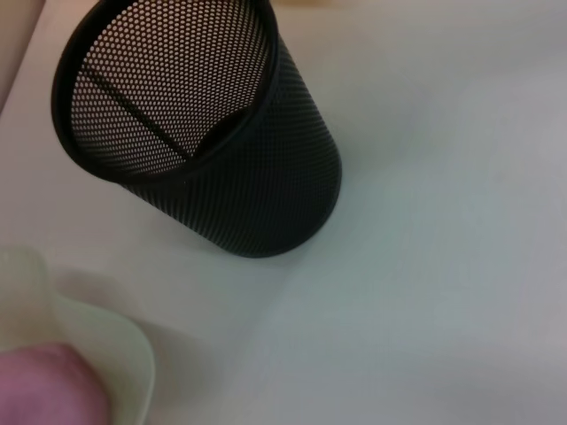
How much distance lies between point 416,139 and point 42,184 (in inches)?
8.32

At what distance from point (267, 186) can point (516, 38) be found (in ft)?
0.478

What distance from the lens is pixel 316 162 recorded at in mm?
218

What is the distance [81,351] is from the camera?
0.243 m

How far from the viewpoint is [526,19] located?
0.253 meters

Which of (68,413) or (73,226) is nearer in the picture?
(68,413)

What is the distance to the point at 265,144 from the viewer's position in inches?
6.86

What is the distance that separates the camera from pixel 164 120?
0.246 metres

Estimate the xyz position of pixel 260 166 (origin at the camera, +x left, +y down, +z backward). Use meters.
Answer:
(0.006, -0.016, -0.181)

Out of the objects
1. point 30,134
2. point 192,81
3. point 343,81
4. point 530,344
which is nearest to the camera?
point 530,344

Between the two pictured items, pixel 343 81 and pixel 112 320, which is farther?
pixel 343 81

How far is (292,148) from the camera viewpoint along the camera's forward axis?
192 millimetres

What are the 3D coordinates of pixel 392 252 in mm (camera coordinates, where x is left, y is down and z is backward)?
(-50, 17, -238)

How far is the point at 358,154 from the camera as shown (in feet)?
0.846

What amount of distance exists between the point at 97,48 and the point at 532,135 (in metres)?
0.182

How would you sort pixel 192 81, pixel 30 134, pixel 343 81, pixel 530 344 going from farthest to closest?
1. pixel 30 134
2. pixel 343 81
3. pixel 192 81
4. pixel 530 344

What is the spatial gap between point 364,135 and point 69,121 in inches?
5.30

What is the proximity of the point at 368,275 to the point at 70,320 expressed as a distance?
5.09 inches

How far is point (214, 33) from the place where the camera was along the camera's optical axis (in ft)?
0.721

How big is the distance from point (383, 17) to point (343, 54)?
0.027 meters

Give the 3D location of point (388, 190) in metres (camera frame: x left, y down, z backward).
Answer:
(-0.051, -0.011, -0.247)

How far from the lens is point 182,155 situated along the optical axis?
266mm

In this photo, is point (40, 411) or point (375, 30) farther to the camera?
point (375, 30)
